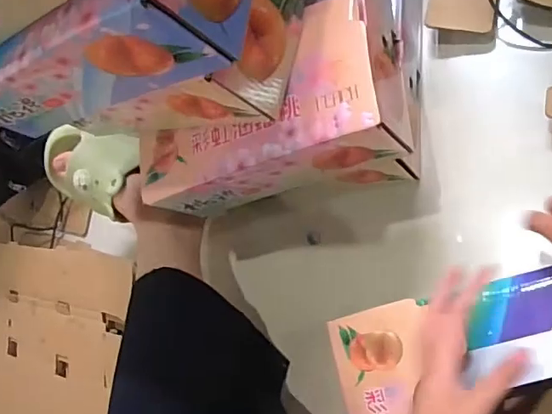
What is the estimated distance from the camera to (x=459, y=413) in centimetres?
29.5

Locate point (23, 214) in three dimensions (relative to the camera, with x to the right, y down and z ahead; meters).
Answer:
(-0.514, -0.003, 0.952)

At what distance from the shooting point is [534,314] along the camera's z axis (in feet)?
1.258

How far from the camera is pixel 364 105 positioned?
1.297 ft

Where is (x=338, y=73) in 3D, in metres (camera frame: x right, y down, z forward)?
(0.045, -0.106, 0.408)

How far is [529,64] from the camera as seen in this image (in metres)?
0.534

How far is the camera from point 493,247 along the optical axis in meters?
0.480

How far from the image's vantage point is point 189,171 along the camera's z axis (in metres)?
0.475

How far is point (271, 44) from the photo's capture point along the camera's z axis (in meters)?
0.407

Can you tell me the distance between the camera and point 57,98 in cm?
37.1

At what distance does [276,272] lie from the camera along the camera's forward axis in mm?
619

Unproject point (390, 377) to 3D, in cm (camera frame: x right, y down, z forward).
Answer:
(9.5, 14.8, 42.7)
